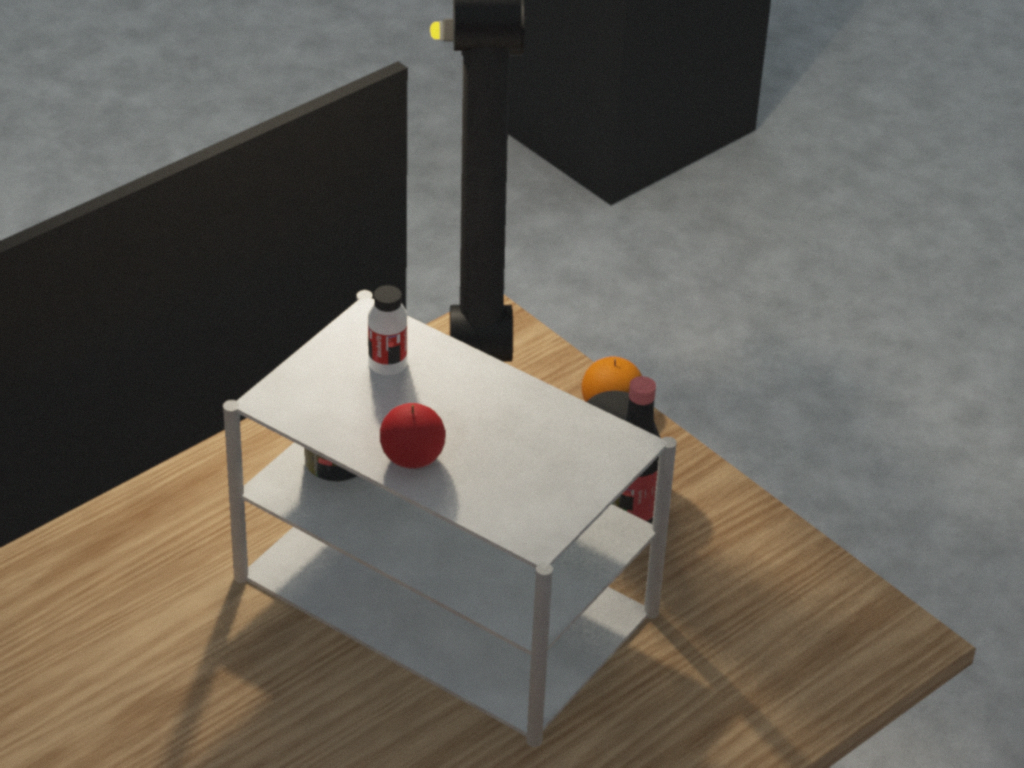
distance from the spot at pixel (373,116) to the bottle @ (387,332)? roughly 63 centimeters
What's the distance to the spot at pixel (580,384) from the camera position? roughly 312 centimeters
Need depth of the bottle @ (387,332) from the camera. roughly 268 centimeters
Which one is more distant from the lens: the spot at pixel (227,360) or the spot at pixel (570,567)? the spot at pixel (227,360)
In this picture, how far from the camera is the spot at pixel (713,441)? roughly 396 centimeters
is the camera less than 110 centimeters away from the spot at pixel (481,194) no
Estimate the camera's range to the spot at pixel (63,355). roughly 307 centimeters
